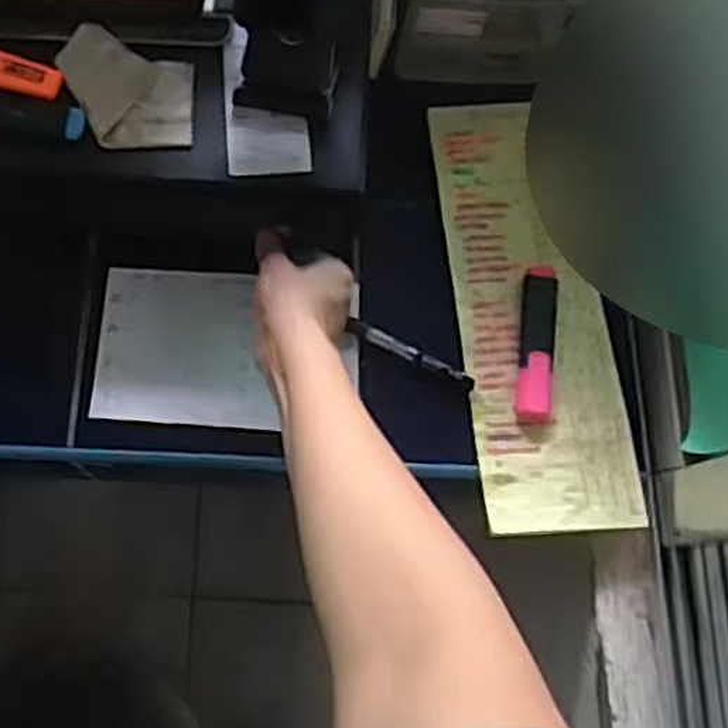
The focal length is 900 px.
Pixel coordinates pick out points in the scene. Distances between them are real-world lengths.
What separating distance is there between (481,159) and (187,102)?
0.248 m

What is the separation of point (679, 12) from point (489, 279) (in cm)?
27.8

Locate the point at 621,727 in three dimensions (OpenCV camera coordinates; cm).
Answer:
(16.9, 24.2, 66.6)

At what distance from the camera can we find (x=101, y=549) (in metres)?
1.407

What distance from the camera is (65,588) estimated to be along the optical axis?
1.377m

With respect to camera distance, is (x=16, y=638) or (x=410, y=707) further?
(x=16, y=638)

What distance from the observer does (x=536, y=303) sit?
70.6 centimetres

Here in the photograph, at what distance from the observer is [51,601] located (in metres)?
1.367

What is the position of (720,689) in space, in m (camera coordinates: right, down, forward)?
(0.238, 0.218, 0.680)

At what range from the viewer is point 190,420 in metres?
0.653

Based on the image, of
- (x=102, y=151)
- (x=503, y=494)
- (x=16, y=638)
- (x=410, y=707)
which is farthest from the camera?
(x=16, y=638)

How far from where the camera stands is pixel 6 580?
1.351 metres

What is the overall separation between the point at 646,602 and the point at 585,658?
0.189ft

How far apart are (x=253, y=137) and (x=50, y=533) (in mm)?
978

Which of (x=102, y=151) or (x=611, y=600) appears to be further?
(x=611, y=600)

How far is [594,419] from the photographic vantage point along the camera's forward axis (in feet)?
2.259

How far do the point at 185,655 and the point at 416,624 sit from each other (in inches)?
43.47

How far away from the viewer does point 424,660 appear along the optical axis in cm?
35.6

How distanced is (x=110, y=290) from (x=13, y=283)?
7.4 centimetres

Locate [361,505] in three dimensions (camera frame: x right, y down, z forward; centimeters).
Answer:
(-0.3, 6.3, 42.1)

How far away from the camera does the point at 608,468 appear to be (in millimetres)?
680

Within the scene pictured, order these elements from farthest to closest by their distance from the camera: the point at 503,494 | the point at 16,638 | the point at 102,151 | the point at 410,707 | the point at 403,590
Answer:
the point at 16,638
the point at 503,494
the point at 102,151
the point at 403,590
the point at 410,707

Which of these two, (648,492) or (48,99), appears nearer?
(48,99)
